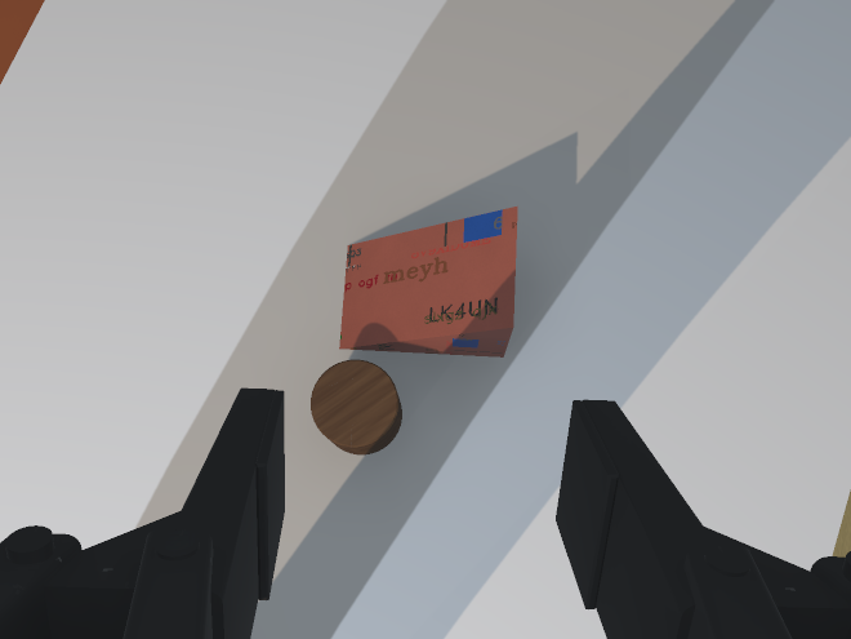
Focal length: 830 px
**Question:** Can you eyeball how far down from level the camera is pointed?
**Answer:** 75 degrees

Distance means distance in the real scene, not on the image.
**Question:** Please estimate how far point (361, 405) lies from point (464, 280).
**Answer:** 7 centimetres

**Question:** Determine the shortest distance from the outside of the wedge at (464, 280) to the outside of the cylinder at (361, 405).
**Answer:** 1 centimetre

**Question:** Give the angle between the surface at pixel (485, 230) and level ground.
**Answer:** 36 degrees

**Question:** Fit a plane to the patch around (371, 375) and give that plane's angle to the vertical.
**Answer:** 90 degrees

